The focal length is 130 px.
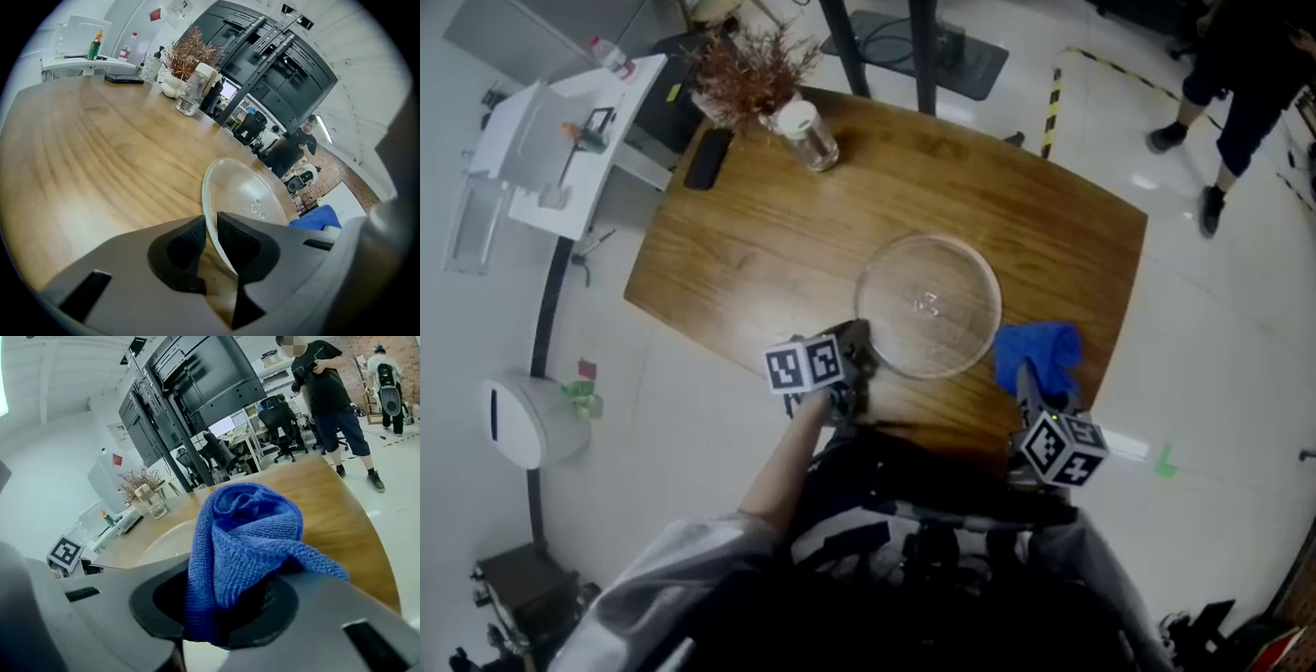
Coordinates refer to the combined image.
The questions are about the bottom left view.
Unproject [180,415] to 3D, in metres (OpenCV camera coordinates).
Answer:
(-0.184, -0.519, 0.636)

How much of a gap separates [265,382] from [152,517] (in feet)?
12.87

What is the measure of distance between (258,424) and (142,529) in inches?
124.29

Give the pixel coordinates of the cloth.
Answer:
[243,531]

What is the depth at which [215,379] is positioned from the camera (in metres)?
0.46

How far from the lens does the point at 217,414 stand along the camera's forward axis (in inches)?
21.86

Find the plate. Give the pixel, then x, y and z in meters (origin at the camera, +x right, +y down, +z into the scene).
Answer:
(162, 538), at (-0.143, 0.105, 0.371)

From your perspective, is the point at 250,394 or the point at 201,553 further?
the point at 250,394

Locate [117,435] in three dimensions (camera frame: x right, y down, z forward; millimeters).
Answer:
(-1755, -1233, 1883)

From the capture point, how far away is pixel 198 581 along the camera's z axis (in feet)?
0.24

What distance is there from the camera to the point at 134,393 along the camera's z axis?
601mm

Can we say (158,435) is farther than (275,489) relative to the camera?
Yes

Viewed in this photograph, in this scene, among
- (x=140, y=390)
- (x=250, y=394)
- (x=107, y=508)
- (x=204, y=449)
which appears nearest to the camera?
(x=250, y=394)

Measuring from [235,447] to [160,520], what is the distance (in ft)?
6.62

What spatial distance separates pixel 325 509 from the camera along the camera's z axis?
6.54 inches

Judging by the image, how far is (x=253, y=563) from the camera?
68 millimetres

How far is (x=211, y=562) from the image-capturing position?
0.263 ft

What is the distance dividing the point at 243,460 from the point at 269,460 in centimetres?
59.5

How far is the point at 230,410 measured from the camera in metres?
0.52
